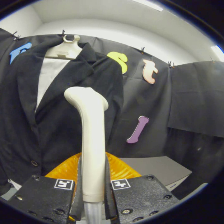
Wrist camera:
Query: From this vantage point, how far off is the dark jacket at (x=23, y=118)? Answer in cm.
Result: about 18.3 centimeters
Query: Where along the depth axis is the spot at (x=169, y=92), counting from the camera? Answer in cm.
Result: about 87.6 centimeters
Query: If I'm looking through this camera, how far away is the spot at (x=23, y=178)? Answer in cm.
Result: about 15.6 centimeters
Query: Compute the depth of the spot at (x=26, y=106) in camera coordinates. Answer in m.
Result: about 0.179 meters
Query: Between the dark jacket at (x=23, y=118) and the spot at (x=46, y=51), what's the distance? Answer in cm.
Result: about 24.6 centimeters
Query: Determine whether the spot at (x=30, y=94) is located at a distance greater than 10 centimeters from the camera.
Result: yes
